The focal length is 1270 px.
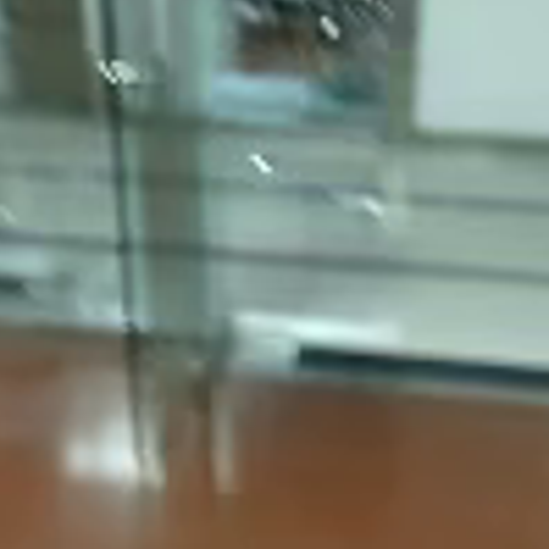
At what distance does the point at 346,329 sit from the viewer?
138.9 cm

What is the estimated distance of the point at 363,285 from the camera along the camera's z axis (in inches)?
53.69

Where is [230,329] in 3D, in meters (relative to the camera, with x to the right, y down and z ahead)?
(-0.049, 0.061, 1.417)

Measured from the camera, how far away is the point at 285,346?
1.41 metres

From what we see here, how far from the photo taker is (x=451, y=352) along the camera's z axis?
4.489 feet

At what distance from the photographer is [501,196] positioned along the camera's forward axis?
1.29 meters

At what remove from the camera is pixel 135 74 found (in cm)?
122.2

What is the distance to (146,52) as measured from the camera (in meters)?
1.22

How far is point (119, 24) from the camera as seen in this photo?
1.20 meters

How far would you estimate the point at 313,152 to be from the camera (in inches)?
51.63
